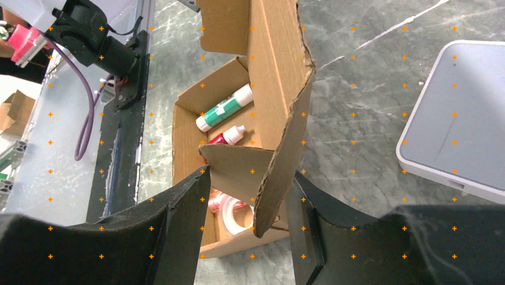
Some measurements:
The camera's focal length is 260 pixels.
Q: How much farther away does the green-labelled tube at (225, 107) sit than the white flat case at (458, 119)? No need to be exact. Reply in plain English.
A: The additional distance from the camera to the green-labelled tube at (225, 107), beyond the white flat case at (458, 119), is 13 cm.
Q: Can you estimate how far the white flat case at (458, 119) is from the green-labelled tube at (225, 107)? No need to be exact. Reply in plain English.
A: The 3D distance between the green-labelled tube at (225, 107) and the white flat case at (458, 119) comes to 22 cm.
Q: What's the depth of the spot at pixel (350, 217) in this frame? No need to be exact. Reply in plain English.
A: From the lens, the spot at pixel (350, 217) is about 7 cm away.
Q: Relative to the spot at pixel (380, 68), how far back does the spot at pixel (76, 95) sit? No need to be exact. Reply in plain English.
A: The front-to-back separation from the spot at pixel (380, 68) back to the spot at pixel (76, 95) is 42 cm.
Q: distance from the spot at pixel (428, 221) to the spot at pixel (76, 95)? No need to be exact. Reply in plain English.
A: The real-world distance between the spot at pixel (428, 221) and the spot at pixel (76, 95) is approximately 80 cm.
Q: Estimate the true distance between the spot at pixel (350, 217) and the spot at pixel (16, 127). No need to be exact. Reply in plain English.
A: The spot at pixel (350, 217) and the spot at pixel (16, 127) sit about 295 cm from each other.
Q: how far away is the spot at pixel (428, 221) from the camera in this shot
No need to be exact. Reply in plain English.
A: The distance between the lens and the spot at pixel (428, 221) is 3 cm.
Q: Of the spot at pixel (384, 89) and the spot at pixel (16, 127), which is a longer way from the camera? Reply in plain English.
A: Out of the spot at pixel (384, 89) and the spot at pixel (16, 127), the one further from the camera is the spot at pixel (16, 127).
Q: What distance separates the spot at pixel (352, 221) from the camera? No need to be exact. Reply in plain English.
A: In this image, the depth of the spot at pixel (352, 221) is roughly 7 cm.
